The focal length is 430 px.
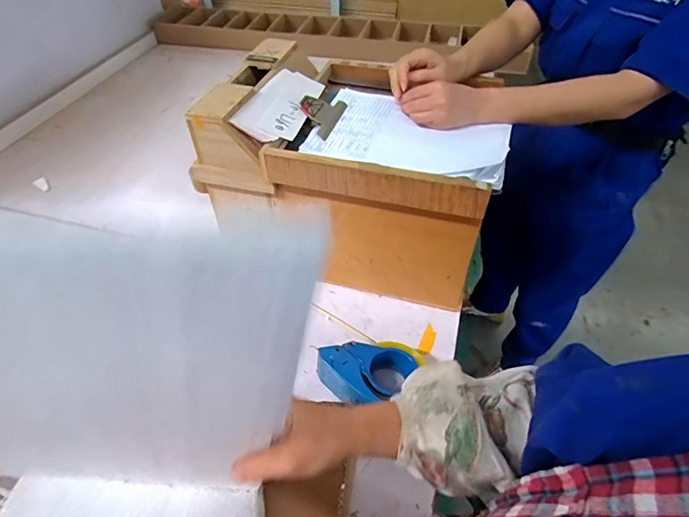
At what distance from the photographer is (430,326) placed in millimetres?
754

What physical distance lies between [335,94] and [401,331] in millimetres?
434

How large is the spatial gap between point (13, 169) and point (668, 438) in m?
1.352

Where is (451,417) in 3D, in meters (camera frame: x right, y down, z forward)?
(0.084, 0.125, 0.338)

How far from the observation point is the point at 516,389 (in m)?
0.359

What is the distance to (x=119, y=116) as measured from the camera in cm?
125.7

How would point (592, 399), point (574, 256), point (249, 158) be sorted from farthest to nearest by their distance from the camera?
point (574, 256) → point (249, 158) → point (592, 399)

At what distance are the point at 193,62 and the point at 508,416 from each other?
4.851ft

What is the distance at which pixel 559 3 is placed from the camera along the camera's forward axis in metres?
0.792

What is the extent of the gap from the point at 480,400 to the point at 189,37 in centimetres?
157.8

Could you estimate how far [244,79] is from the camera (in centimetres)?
73.5

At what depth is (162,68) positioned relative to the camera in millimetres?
1433

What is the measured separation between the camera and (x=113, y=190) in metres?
1.053

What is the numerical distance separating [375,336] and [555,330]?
2.607 ft

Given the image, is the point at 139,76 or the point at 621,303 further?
the point at 621,303

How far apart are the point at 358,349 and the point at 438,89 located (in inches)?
16.00

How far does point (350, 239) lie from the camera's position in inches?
28.80

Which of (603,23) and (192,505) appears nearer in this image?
(192,505)

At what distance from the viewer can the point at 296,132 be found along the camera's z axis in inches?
25.69

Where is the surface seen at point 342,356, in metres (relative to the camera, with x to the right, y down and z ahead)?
(-0.004, 0.145, 0.640)

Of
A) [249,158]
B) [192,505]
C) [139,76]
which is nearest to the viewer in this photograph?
[192,505]

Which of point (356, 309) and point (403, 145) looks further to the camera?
point (356, 309)

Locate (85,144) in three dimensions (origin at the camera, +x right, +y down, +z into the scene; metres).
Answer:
(-0.702, -0.308, 1.170)
